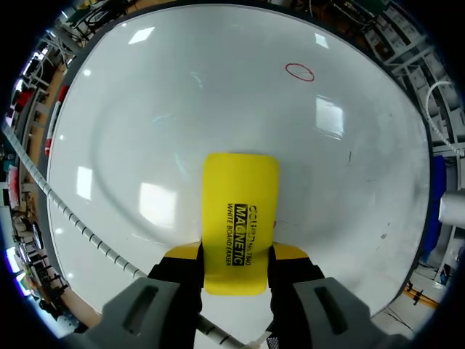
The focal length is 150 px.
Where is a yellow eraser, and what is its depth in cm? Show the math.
Location: (240, 199)
Edges: (203, 223), (273, 225)
Apparent size = sqrt((273 - 203)^2 + (225 - 223)^2) = 70 px
Physical size: about 4.6 cm
Distance from the camera = focal length * physical size / apparent size = 150 * 4.6 / 70 = 9.9 cm
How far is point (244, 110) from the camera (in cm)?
12.4
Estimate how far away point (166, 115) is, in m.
0.120
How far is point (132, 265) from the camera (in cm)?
11.5
